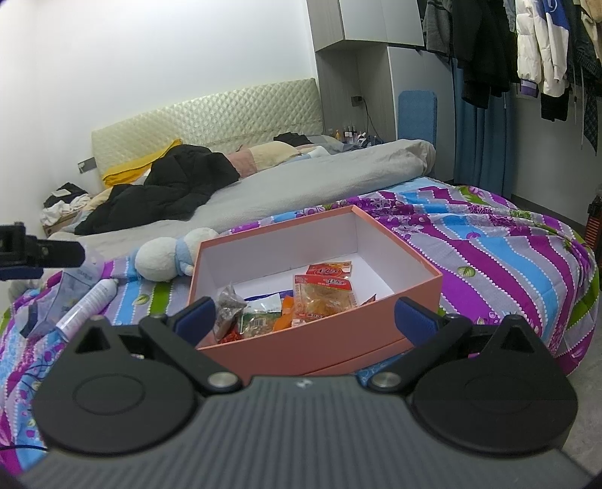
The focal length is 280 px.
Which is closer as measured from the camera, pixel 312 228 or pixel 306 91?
pixel 312 228

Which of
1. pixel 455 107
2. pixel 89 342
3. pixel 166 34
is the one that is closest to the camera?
pixel 89 342

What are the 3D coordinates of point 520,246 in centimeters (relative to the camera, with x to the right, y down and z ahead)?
(50.3, 3.2, 51.3)

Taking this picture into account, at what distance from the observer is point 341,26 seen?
4.892ft

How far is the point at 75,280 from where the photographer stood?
49.1 cm

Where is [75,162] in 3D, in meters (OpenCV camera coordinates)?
(-1.850, -0.565, 1.627)

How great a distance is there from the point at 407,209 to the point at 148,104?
1.984 metres

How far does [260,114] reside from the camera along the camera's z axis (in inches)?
76.98

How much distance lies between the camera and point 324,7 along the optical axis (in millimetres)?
1538

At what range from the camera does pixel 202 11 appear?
1.560 metres

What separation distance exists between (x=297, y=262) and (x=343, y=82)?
2024mm

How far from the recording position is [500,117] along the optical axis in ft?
5.582

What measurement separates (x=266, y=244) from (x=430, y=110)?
1575mm

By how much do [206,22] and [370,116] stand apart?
5.132ft

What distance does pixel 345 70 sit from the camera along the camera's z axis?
2.063m

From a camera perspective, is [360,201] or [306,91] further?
[306,91]

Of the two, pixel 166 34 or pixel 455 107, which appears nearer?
pixel 166 34

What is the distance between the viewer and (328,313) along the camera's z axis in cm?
40.2

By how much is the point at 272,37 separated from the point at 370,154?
150.7cm

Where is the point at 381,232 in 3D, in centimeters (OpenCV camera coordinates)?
(13.6, -0.1, 48.9)

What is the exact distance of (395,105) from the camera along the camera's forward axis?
185.4cm

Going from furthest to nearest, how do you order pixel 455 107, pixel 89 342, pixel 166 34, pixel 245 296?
pixel 455 107 → pixel 166 34 → pixel 245 296 → pixel 89 342

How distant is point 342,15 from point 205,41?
1.042 meters
